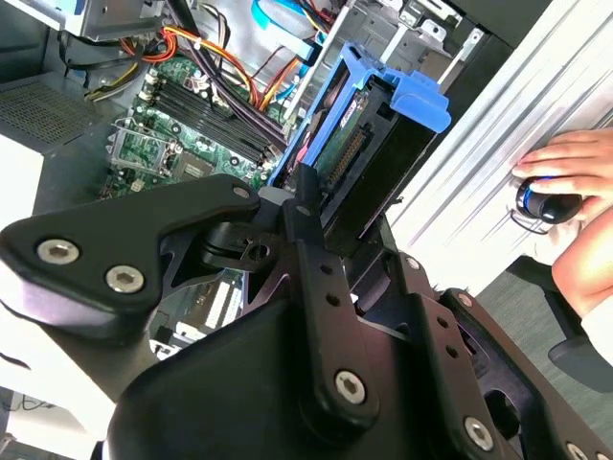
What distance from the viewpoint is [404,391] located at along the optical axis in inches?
3.04

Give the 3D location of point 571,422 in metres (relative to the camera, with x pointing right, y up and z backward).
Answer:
(0.060, -0.044, -0.085)

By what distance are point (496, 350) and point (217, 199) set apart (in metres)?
0.085

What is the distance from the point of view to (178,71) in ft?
1.314

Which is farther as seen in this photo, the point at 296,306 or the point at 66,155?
the point at 66,155

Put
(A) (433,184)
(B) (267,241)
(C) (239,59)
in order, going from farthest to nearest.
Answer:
1. (A) (433,184)
2. (C) (239,59)
3. (B) (267,241)

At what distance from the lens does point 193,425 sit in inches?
2.13

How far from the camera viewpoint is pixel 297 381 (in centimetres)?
6.8

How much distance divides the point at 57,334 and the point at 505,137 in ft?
1.561

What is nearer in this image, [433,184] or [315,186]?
[315,186]

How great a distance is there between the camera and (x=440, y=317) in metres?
0.095

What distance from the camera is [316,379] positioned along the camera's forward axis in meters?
0.063

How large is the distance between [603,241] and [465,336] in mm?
511

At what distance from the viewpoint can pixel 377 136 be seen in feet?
0.409

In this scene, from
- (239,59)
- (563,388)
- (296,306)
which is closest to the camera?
(296,306)

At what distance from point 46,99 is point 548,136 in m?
0.537

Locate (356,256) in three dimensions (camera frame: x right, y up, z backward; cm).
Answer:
(1.9, -1.0, -13.9)

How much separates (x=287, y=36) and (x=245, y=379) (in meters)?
0.212

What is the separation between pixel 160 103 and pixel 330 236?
350mm

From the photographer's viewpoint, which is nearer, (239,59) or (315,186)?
(315,186)

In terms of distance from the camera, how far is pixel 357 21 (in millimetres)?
379

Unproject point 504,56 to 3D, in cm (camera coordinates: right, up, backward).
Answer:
(12.5, 10.8, -23.6)

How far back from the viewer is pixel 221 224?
0.104 m
